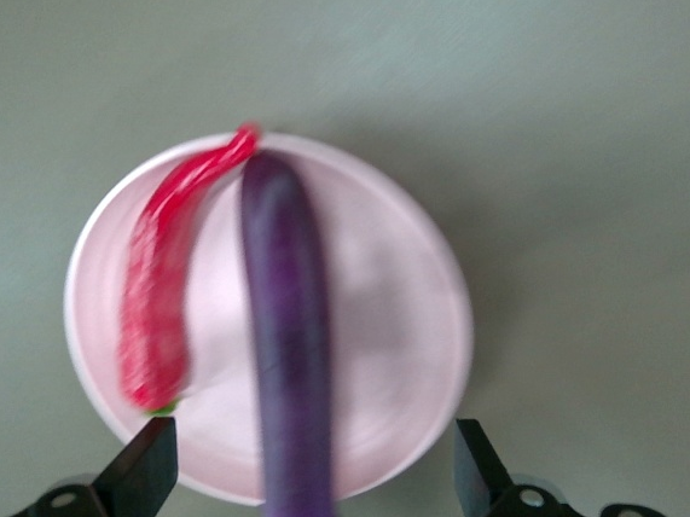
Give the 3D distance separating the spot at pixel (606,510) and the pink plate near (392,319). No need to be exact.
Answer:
Approximately 15 cm.
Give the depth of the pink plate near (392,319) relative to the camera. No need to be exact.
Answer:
Approximately 24 cm.
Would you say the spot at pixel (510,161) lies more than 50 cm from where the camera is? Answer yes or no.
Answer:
No.
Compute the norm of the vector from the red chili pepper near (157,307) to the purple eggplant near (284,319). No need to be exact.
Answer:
Approximately 7 cm.
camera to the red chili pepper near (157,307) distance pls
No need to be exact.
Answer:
Approximately 23 cm.
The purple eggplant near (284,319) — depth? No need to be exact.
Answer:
Approximately 21 cm.
